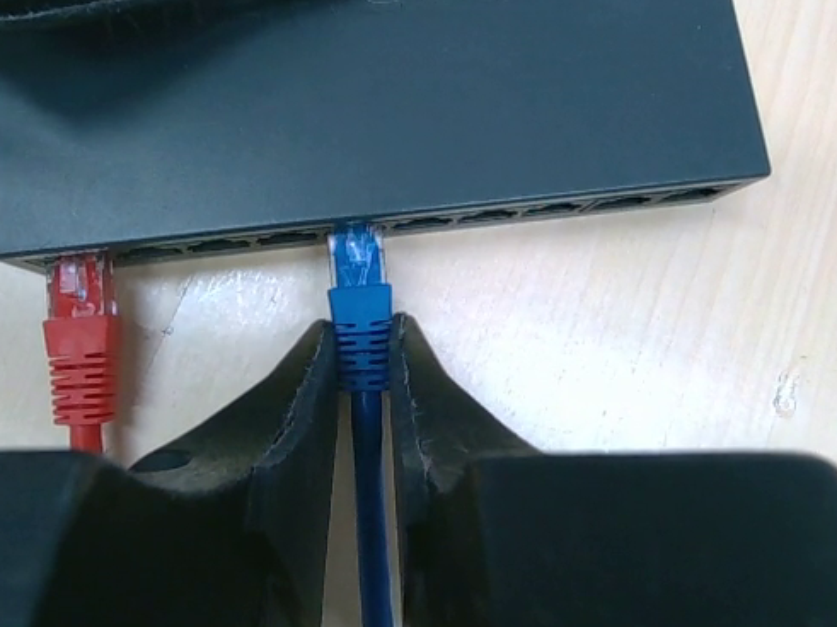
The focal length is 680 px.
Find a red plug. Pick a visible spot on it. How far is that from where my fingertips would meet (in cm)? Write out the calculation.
Where the fingertips would meet: pixel (365, 334), depth ≈ 14.9 cm
Red plug: pixel (84, 322), depth ≈ 13.0 cm
Ahead = object depth - fingertip depth = 13.0 - 14.9 = -1.9 cm
Right of the fingertips ≈ -5.4 cm
Down from the fingertips ≈ -0.4 cm
Straight-line distance = sqrt(ahead^2 + right^2 + down^2) = sqrt((-1.9)^2 + (-5.4)^2 + (-0.4)^2) = 5.7 cm
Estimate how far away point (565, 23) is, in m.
0.141
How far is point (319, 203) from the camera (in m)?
0.131
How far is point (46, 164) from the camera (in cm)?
12.9
